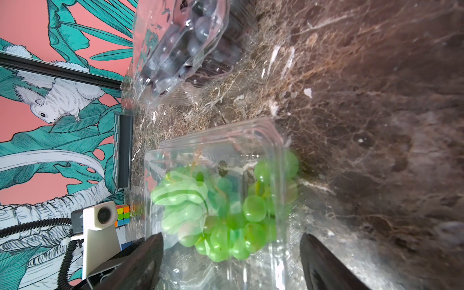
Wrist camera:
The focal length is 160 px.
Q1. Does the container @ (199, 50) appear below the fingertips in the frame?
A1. No

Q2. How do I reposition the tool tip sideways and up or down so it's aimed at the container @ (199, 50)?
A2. Left: 25 millimeters, up: 95 millimeters

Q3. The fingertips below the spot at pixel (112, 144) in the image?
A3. Yes

